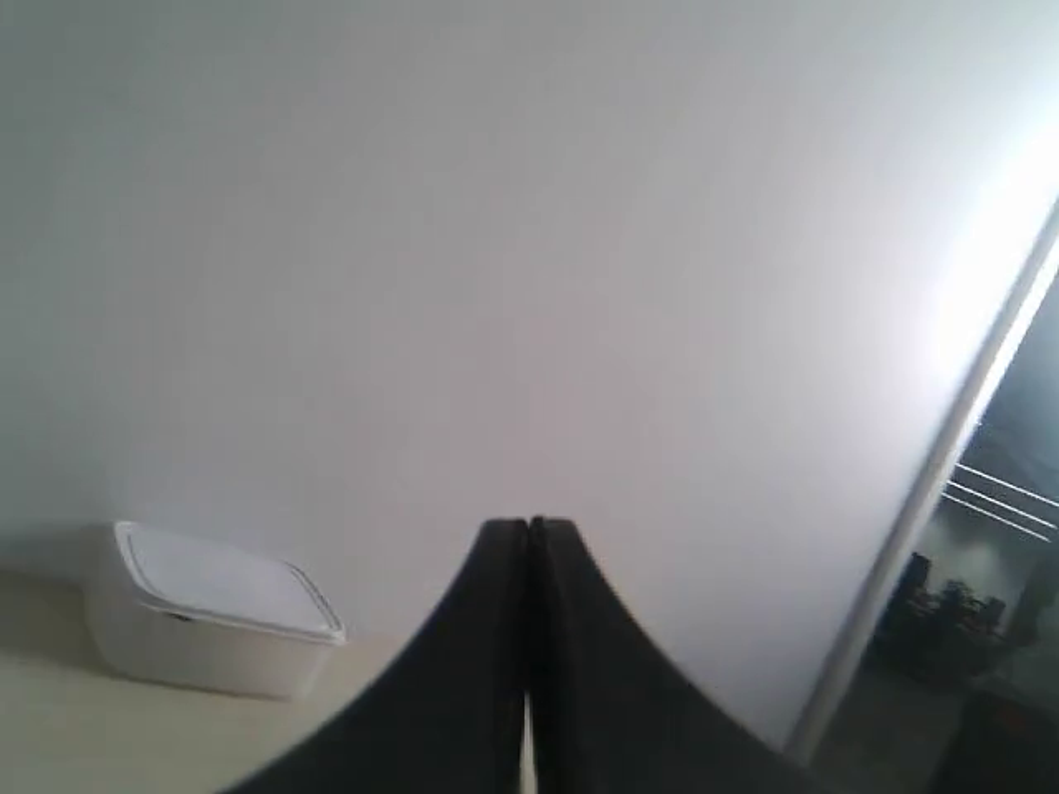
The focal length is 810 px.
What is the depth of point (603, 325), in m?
0.881
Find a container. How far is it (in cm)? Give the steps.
Location: (201, 612)
Opposite edges: (86, 589), (334, 647)
Size in pixels = √((334 − 86)² + (647 − 589)²) = 255 px
Real size ≈ 19.6 cm
Distance = focal length × real size / size in pixels = 810 × 19.6 / 255 = 62.3 cm
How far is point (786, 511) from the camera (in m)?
1.174
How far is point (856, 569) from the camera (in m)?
1.336
